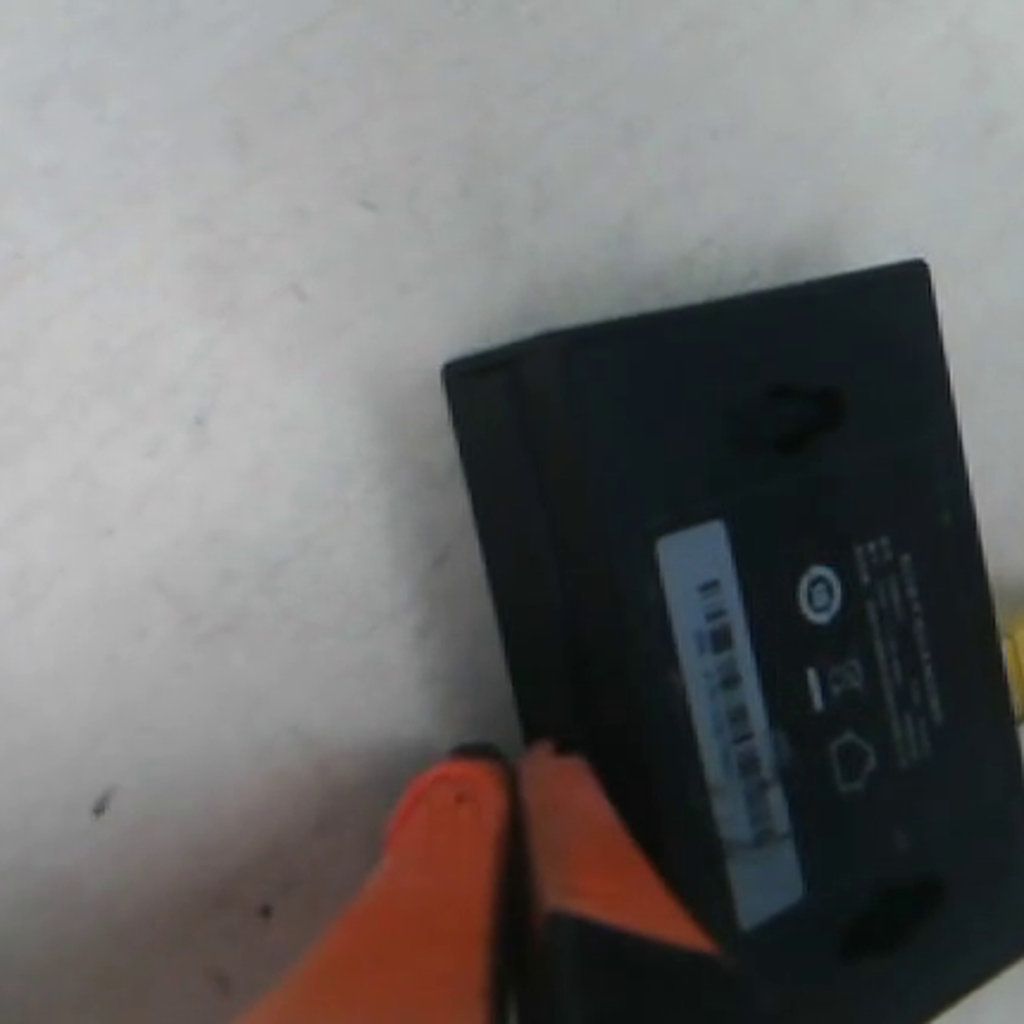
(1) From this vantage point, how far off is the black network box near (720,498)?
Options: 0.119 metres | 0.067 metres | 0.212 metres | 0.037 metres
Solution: 0.119 metres
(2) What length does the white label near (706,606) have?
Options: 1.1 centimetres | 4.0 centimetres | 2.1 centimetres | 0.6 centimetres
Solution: 4.0 centimetres
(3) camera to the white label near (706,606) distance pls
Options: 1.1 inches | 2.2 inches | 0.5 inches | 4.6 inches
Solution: 4.6 inches
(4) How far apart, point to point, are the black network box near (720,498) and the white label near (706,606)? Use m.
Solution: 0.011 metres
